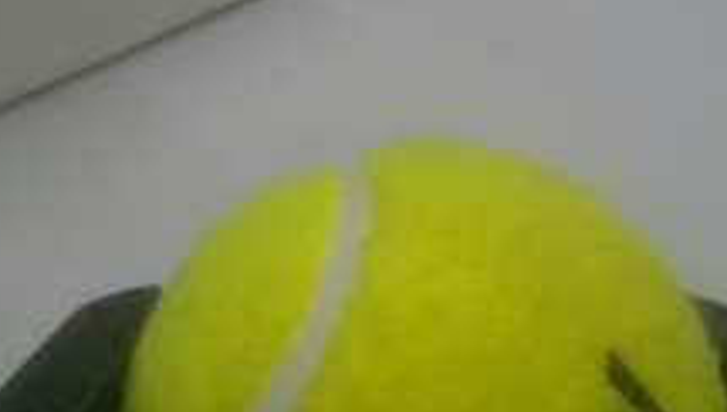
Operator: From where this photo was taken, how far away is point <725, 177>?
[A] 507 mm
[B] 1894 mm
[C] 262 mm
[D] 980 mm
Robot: C
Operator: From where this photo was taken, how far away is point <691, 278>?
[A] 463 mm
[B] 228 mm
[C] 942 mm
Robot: B
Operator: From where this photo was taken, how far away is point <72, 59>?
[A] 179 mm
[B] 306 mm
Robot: B
